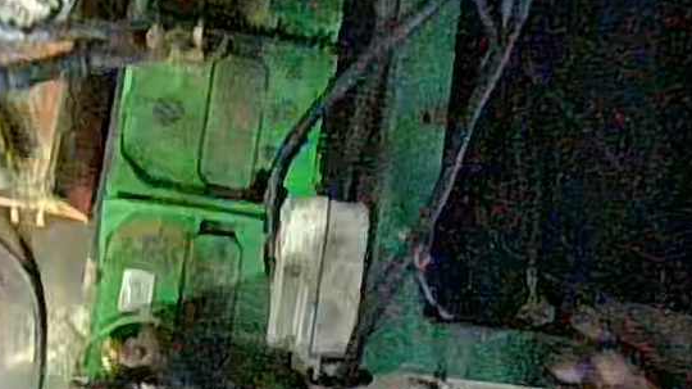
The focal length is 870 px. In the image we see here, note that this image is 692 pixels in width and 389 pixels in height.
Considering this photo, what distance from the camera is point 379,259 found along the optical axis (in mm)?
561

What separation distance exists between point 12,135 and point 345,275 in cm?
39.2

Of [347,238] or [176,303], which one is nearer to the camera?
[347,238]

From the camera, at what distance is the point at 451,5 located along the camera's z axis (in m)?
0.582

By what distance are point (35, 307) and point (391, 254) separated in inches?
32.21

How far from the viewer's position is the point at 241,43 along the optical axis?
723mm

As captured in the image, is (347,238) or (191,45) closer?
(347,238)

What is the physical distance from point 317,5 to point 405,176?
0.240 meters

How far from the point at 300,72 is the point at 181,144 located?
0.117 meters

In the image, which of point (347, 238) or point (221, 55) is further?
point (221, 55)

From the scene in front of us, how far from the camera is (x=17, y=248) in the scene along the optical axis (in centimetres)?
121.8

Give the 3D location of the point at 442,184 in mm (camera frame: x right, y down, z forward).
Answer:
(60, -5, 554)

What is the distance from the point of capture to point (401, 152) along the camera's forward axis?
56.6cm

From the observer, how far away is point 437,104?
0.569 metres

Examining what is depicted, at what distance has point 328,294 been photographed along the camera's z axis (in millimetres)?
559

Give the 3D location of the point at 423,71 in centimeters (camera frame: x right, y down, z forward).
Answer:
(4.9, -7.8, 57.4)

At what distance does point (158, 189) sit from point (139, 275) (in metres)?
0.070

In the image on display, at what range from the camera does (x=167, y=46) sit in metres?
0.689

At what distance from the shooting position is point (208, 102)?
2.329 ft

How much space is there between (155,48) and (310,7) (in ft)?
0.448

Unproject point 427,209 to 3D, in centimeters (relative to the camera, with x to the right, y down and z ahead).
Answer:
(5.1, 1.1, 55.2)
